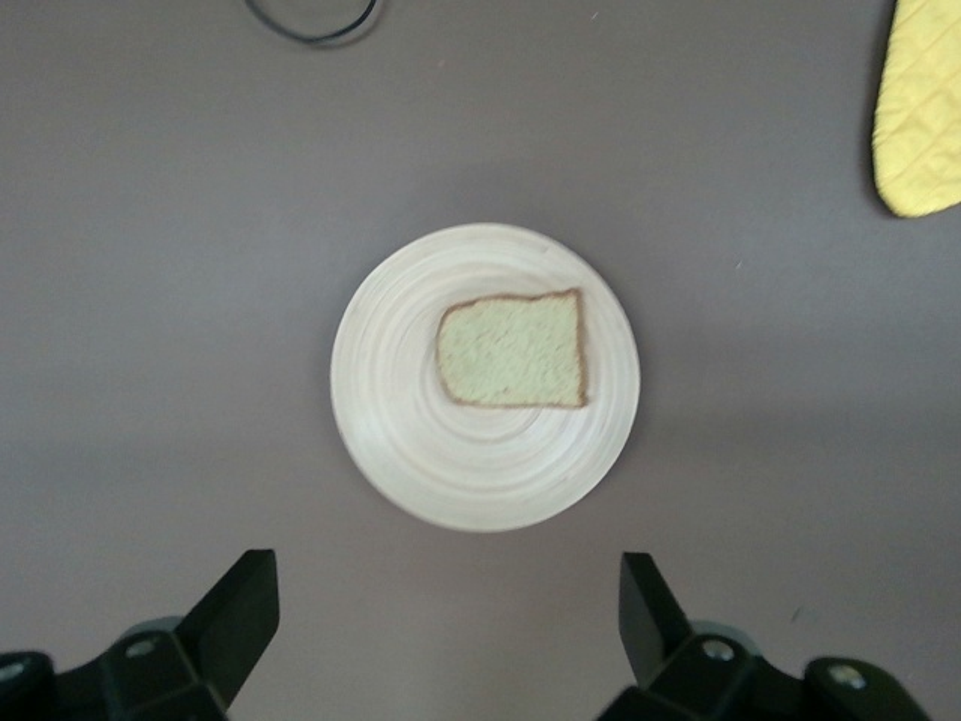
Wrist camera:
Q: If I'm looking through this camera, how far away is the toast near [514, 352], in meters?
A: I'd say 0.56 m.
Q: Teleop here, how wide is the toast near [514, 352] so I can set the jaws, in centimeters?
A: Something like 14 cm.
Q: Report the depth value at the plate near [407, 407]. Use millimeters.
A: It's about 599 mm away.
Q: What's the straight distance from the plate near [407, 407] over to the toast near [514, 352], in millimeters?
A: They're about 127 mm apart.
